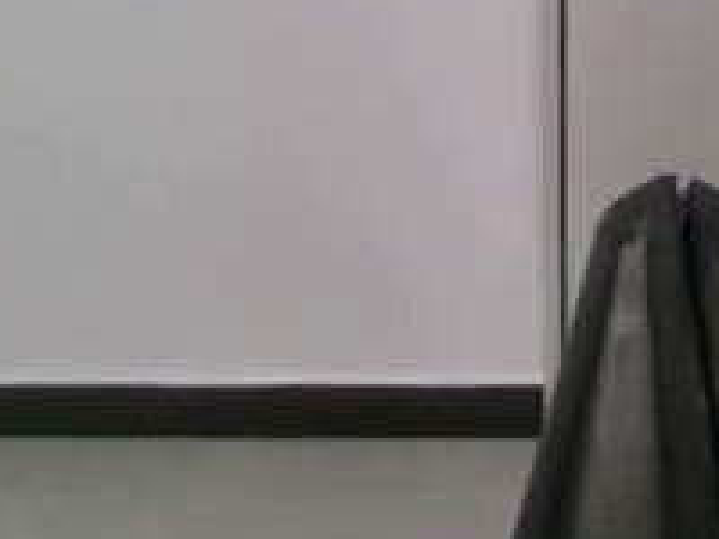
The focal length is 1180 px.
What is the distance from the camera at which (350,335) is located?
3.578 ft

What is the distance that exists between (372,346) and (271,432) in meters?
0.15

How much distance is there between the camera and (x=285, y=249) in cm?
103.3

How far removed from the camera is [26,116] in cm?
97.4

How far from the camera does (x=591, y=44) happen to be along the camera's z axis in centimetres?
53.2

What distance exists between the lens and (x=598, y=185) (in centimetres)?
58.2

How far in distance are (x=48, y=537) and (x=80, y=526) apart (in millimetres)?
28

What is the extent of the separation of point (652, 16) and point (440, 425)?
679 millimetres

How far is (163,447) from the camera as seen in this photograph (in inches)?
46.94

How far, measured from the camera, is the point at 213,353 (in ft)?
3.71

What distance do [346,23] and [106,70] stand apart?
189 millimetres

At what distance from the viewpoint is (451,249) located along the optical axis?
3.307 ft

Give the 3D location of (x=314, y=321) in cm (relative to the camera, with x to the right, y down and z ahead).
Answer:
(-3.6, 4.7, 108.6)

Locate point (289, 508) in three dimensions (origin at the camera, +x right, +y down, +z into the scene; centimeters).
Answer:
(-6.0, 22.1, 112.2)

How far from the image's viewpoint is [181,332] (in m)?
1.11

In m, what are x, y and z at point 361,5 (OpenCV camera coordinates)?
(0.004, -0.190, 0.862)

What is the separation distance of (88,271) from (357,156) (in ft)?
0.91

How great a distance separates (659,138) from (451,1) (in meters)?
0.32
